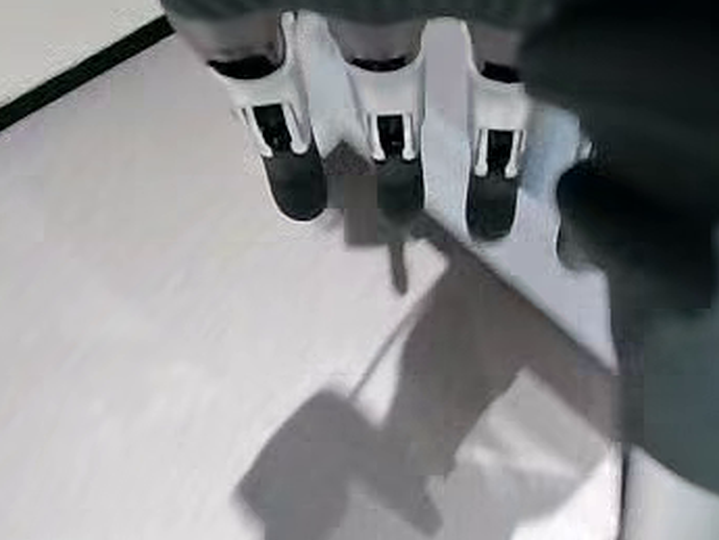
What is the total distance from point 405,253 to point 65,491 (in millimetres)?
428

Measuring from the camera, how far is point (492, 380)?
0.718 meters

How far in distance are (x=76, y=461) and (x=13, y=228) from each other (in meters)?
0.246

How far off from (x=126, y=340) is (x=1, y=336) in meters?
0.109

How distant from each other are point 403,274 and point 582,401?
264mm

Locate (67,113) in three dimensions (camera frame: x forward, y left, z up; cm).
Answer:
(76.7, 30.2, 15.6)

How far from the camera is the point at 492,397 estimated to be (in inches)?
27.94

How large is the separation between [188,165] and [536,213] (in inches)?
16.22

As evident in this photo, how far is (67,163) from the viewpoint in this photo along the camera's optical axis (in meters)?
0.745

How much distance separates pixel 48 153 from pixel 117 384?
25.7 centimetres

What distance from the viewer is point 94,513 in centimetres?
60.1

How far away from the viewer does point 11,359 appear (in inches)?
25.74

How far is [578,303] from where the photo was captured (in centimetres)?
55.8

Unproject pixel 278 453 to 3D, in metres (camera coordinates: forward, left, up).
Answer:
(0.649, 0.084, -0.188)

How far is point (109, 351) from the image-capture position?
2.201ft

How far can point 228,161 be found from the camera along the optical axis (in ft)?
2.553

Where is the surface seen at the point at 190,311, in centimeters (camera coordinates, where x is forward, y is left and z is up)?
(70.0, 17.4, -4.7)

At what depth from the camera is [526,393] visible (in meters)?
0.719
